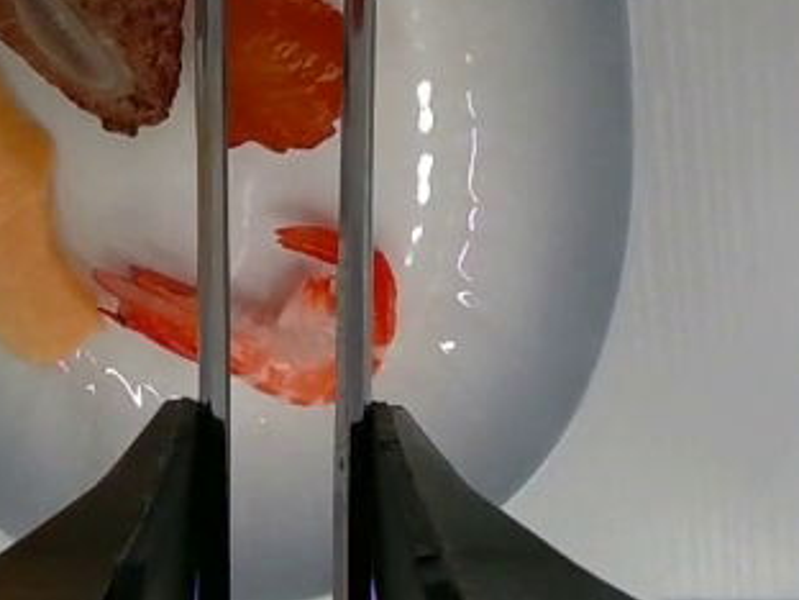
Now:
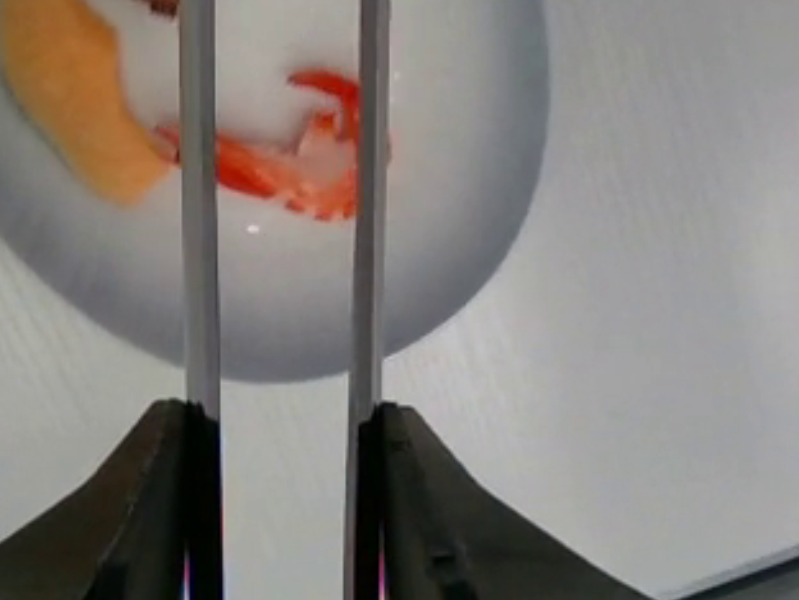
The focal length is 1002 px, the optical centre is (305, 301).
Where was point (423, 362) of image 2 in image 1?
hidden
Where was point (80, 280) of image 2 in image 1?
out of view
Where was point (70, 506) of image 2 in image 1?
on the gripper
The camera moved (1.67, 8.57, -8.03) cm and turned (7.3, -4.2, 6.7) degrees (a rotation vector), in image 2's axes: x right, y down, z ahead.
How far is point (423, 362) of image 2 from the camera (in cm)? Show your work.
Match in image 1: hidden, so can't triangulate
Depth by eye ≈ 36.4 cm
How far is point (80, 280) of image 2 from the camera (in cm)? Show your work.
Match in image 1: out of view, so can't triangulate
Depth by eye ≈ 32.3 cm
